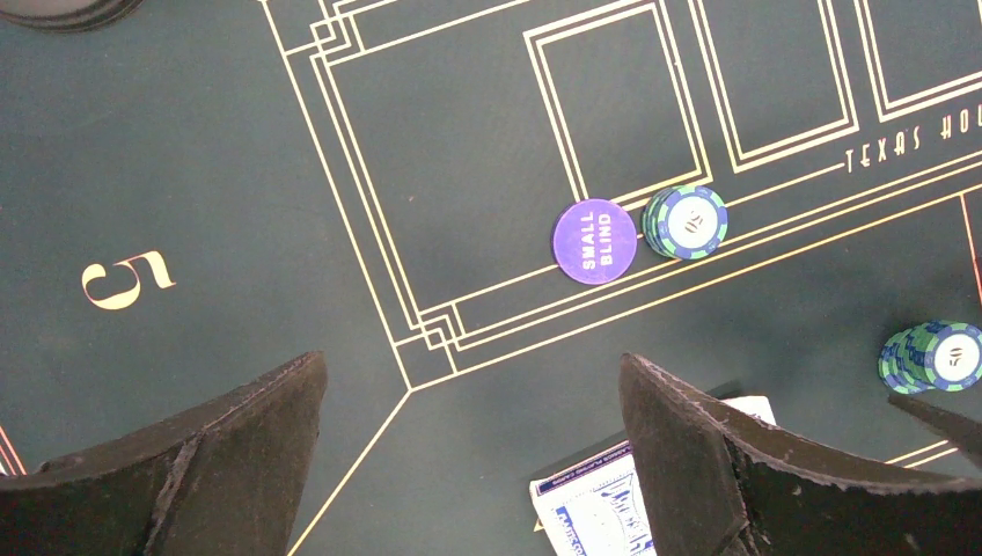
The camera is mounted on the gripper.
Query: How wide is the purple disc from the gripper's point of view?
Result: 4.8 cm.
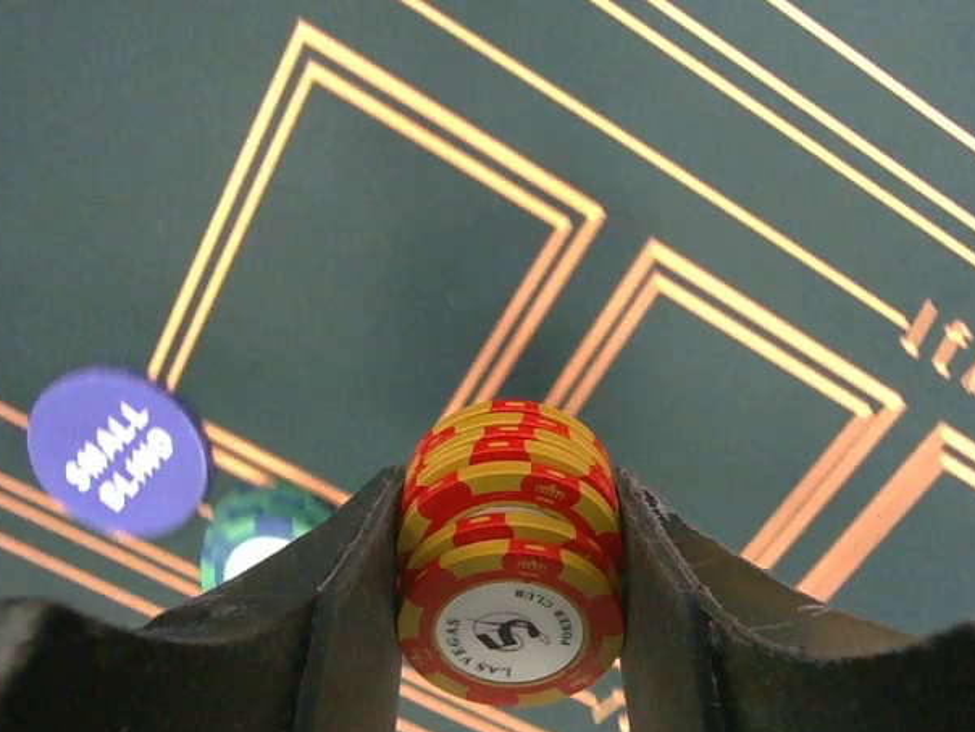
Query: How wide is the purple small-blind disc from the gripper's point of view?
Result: 4.8 cm.
